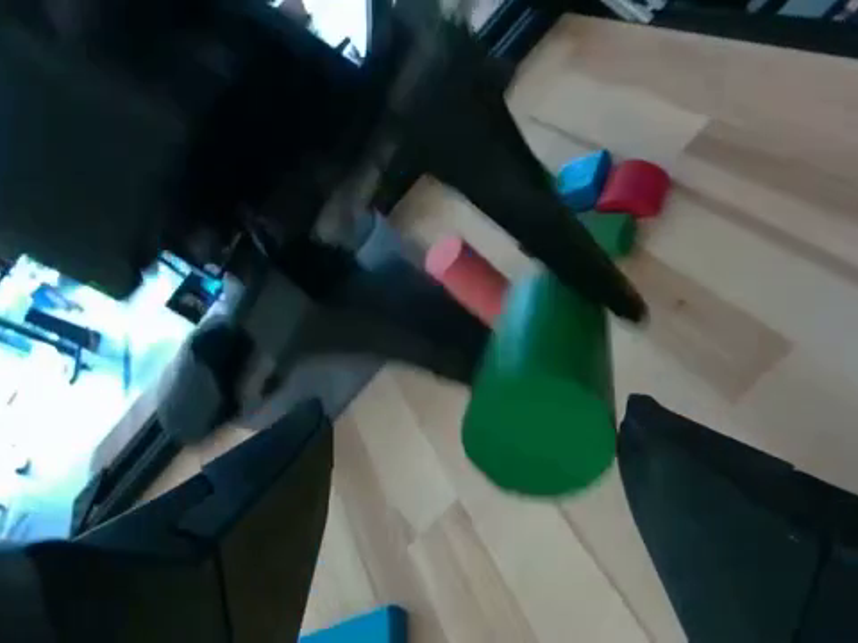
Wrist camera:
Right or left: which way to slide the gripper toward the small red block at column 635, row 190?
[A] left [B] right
B
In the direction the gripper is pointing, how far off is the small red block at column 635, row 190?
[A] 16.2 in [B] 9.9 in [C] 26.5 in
B
